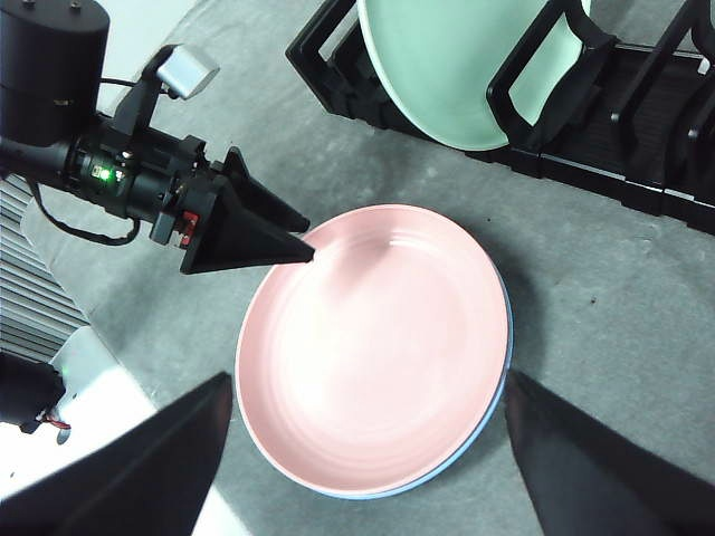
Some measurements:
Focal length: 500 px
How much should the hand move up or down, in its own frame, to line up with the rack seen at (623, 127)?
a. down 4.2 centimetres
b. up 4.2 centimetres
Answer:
b
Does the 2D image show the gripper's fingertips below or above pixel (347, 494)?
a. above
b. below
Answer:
a
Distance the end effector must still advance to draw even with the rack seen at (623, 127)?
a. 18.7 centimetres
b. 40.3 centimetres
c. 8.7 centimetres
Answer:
a
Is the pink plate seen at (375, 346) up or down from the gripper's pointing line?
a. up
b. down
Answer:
b
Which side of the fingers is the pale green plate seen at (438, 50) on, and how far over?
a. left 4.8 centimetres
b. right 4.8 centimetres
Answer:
b
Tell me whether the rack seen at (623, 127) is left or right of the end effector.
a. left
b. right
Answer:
b
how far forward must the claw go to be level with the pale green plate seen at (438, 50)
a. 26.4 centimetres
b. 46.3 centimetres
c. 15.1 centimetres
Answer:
a
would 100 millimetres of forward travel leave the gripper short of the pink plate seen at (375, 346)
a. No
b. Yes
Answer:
b
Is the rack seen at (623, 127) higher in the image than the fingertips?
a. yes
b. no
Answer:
a
